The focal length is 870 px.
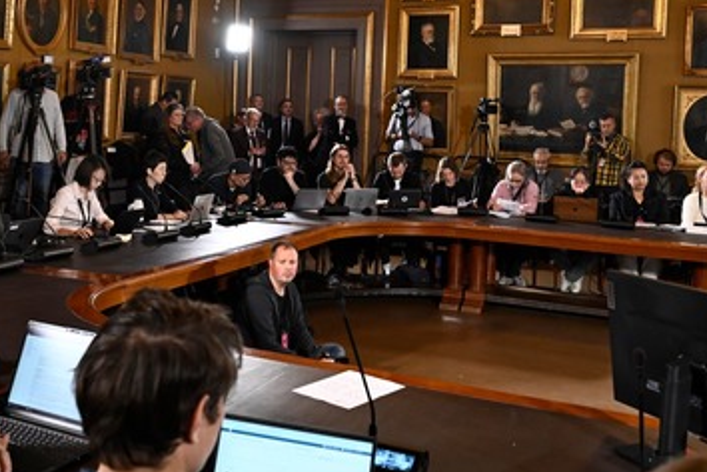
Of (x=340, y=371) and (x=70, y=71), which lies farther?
(x=70, y=71)

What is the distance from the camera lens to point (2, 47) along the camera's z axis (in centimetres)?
774

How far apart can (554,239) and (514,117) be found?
3926 mm

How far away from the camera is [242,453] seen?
1840 millimetres

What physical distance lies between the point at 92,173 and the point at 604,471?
14.9 feet

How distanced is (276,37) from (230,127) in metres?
1.35

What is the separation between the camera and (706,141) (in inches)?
390

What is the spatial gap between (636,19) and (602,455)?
8567 mm

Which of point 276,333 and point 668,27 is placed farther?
point 668,27

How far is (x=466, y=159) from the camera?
10178 millimetres

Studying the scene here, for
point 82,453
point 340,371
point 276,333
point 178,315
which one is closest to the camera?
point 178,315

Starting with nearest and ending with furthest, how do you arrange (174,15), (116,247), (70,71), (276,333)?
(276,333), (116,247), (70,71), (174,15)

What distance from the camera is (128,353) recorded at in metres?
1.26

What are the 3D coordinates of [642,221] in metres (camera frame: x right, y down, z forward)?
(2.52, -0.15, 8.05)

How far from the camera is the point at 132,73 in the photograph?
9641 mm

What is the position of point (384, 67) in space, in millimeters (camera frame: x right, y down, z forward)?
(384, -2125, 10962)

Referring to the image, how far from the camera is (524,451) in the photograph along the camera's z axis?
2.40 metres

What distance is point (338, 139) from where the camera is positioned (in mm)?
10619

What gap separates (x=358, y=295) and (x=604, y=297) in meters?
2.00

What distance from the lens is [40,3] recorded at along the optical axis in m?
8.17

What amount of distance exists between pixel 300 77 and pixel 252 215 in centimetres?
518

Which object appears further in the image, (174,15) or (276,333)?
(174,15)

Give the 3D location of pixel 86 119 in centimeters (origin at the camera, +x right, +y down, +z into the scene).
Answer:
(-272, -119, 862)
